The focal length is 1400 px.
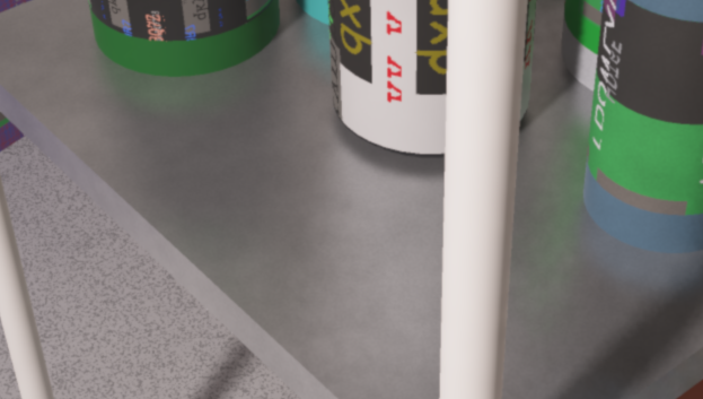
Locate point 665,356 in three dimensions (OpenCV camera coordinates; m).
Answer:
(0.086, 0.043, 0.383)

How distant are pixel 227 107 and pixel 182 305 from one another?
1.376 ft

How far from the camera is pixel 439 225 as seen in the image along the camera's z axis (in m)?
0.426

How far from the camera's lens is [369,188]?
441 millimetres

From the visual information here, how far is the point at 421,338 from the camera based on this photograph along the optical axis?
39.1 centimetres

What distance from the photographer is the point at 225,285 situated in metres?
0.409

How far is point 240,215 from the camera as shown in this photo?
43.2cm

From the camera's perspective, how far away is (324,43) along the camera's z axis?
503mm

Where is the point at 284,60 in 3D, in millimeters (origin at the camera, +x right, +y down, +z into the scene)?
(-24, -49, 495)

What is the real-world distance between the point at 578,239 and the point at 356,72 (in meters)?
0.086

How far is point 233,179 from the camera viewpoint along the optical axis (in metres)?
0.446

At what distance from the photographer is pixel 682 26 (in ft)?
1.194

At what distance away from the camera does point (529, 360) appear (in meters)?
0.383

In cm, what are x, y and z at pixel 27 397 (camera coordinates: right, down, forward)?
(-14.6, 8.9, 63.2)

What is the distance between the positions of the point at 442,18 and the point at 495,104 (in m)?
0.162
